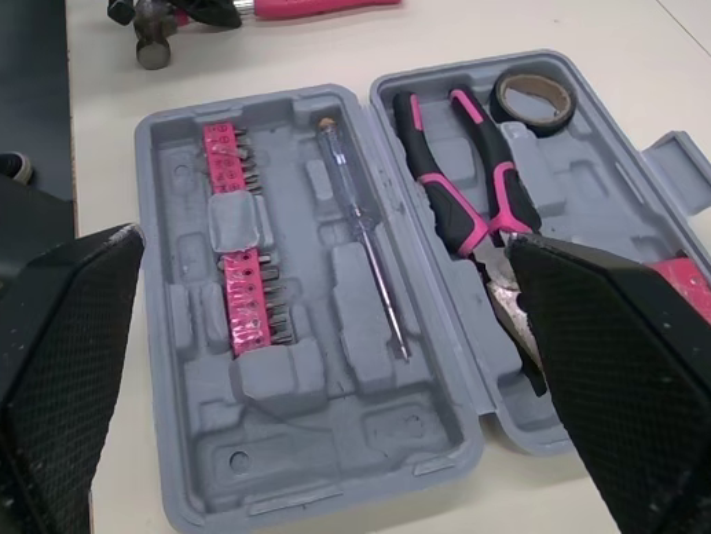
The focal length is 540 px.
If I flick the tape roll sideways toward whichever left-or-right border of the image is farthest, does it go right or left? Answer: left
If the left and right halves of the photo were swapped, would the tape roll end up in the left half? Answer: yes
